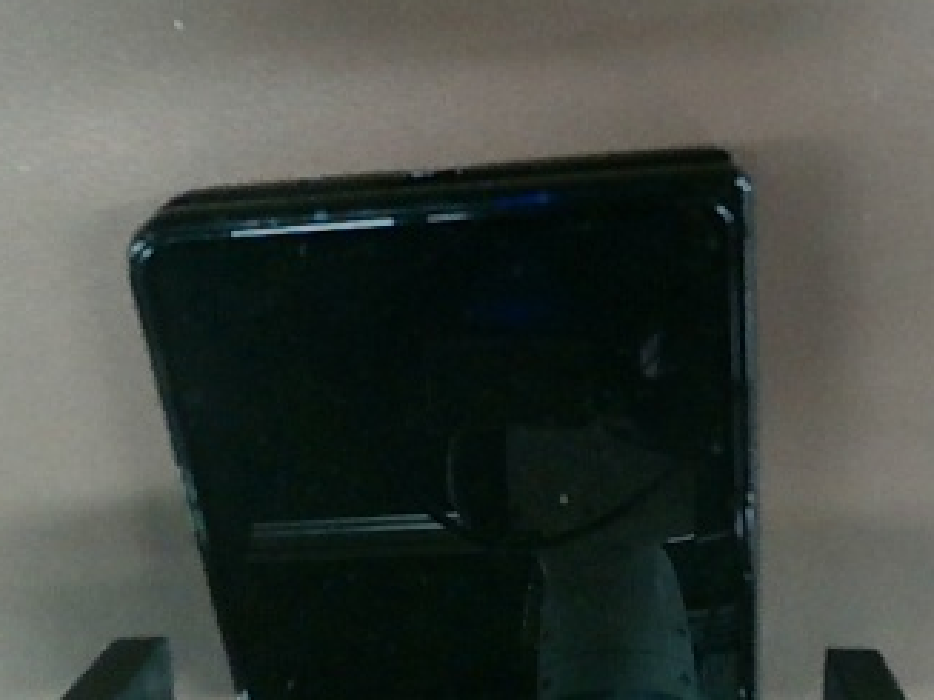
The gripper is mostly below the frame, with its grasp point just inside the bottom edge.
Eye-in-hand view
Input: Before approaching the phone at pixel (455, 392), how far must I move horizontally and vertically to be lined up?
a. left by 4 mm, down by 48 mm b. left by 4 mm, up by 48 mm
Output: b.
